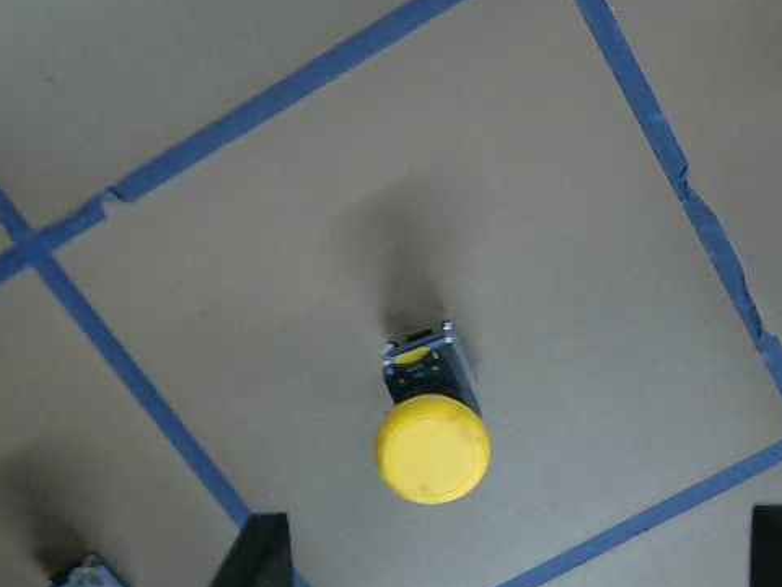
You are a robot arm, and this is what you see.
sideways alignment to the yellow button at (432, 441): 2.1cm to the left.
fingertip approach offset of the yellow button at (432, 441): 8.7cm.
